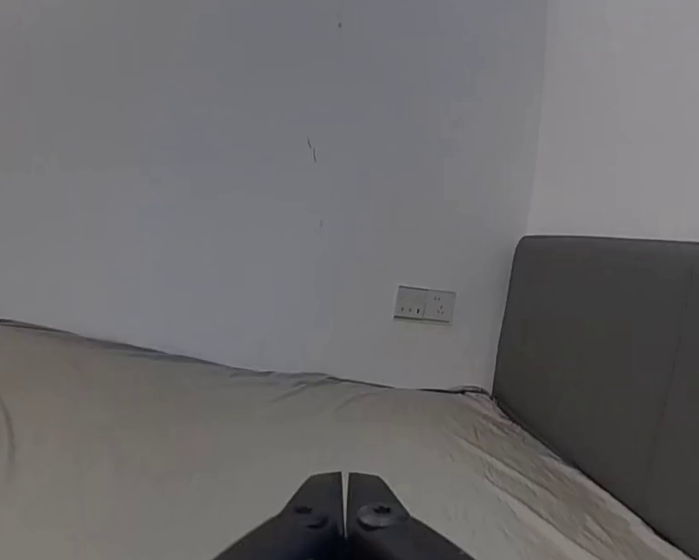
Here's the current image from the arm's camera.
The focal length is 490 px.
The depth of the surface at (272,189) is 1.35m.
Between the surface at (282,131) and the surface at (606,80), the object deeper in the scene is the surface at (282,131).
The scene depth at the surface at (353,391) is 1.34m.
Measured in 3D, the distance from the surface at (626,337) to the surface at (606,80) is 0.66m.
Between the surface at (411,131) and the surface at (626,337), the more distant from the lens is the surface at (411,131).
